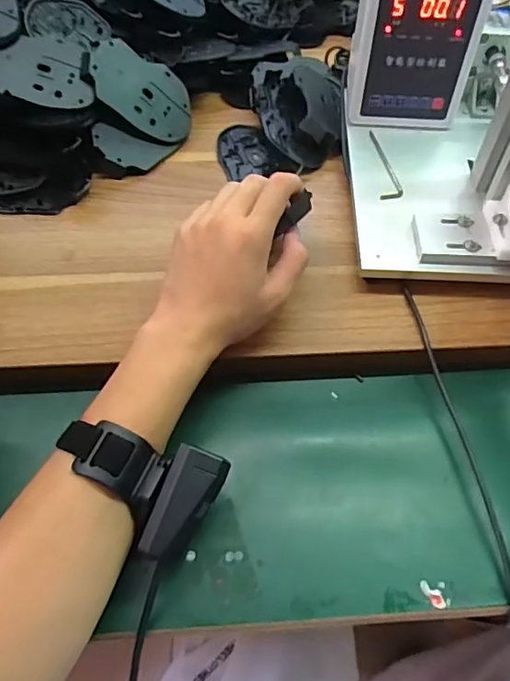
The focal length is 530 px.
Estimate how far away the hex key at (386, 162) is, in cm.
52.0
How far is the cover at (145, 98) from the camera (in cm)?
54.3
